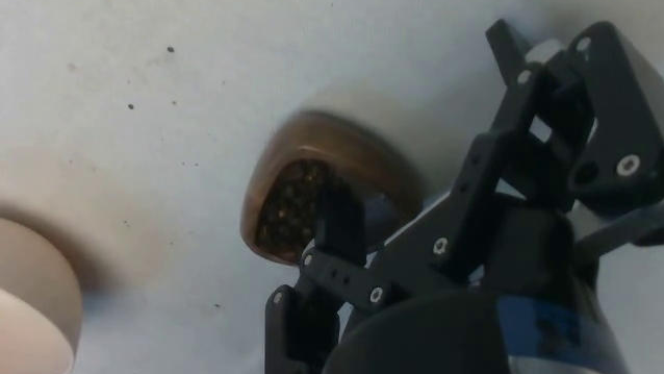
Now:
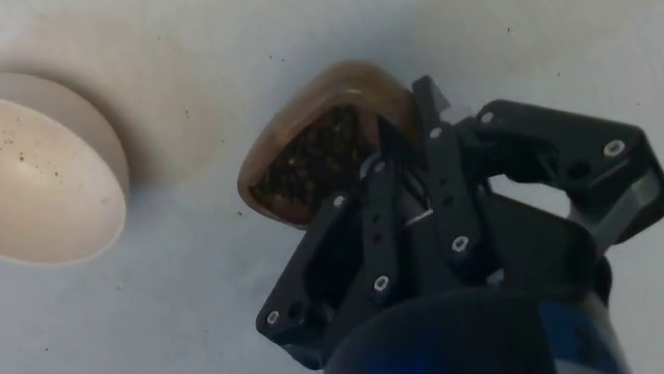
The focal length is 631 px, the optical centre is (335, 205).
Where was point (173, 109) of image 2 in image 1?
[112, 221]
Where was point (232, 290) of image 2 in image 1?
[238, 372]
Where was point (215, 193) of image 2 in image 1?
[184, 289]
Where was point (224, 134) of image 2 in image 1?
[169, 238]
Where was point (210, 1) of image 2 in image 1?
[102, 122]
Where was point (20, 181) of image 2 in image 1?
[2, 299]
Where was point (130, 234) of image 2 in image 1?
[123, 331]
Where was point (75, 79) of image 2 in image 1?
[14, 206]
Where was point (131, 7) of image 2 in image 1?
[33, 138]
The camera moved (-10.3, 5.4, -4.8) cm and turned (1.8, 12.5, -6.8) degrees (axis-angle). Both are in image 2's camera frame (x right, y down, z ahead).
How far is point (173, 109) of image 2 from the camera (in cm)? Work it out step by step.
Same point in image 1: (112, 221)
Lens distortion: small
With the camera's turn undone = (112, 221) rotated by (-1.8, -12.5, 6.8) degrees = (-60, 205)
Parallax in x = -60 − 173 = -233 px
Pixels from centre = -60 − 335 = -395 px
Depth = (focal length × move right − pixels from centre × move ahead) / parallax = (631 × (-10.3) − (-395) × (-4.8)) / (-233) = (-6499.3 − 1896) / (-233) = -8395.3 / (-233) = 36.0 cm
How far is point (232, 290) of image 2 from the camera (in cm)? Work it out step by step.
Same point in image 1: (238, 372)
Lens distortion: small
With the camera's turn undone = (238, 372) rotated by (-1.8, -12.5, 6.8) degrees = (66, 383)
Parallax in x = 66 − 232 = -166 px
Pixels from centre = 66 − 335 = -269 px
Depth = (focal length × move right − pixels from centre × move ahead) / parallax = (631 × (-10.3) − (-269) × (-4.8)) / (-166) = (-6499.3 − 1291.2) / (-166) = -7790.5 / (-166) = 46.9 cm
